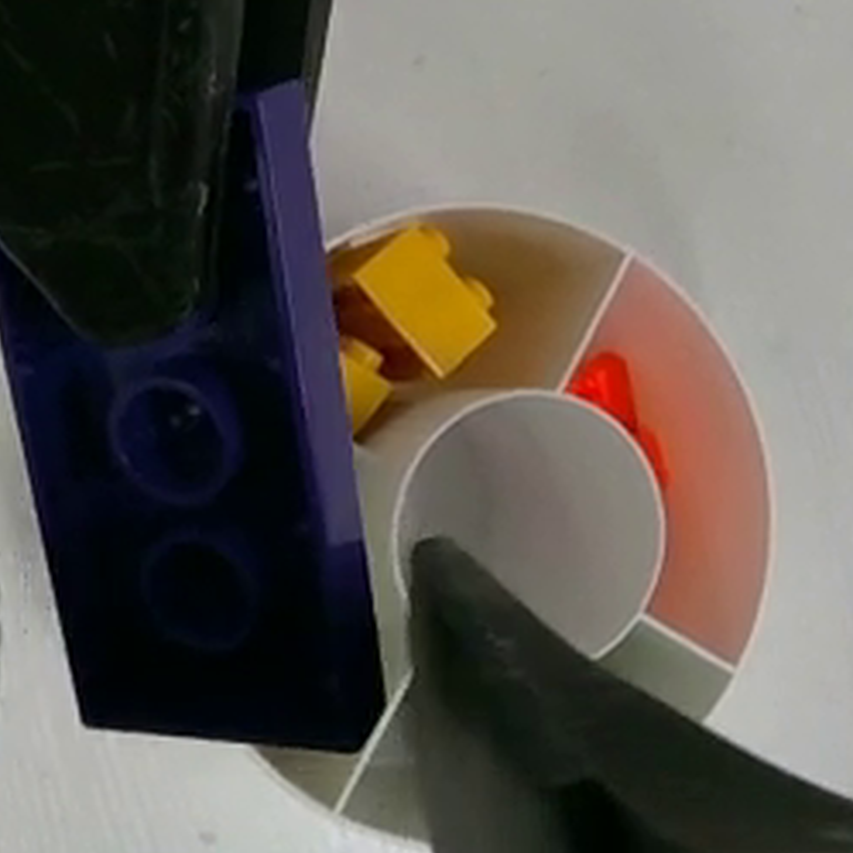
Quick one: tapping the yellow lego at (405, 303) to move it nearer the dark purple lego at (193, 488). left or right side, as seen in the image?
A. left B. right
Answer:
B
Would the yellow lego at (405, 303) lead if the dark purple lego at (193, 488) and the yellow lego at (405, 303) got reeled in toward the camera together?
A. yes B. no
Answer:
B
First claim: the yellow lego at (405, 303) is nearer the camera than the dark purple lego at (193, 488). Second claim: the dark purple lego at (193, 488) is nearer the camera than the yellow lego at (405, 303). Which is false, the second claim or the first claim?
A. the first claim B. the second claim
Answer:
A
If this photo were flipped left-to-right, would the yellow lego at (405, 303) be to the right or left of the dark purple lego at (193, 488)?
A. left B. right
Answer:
A
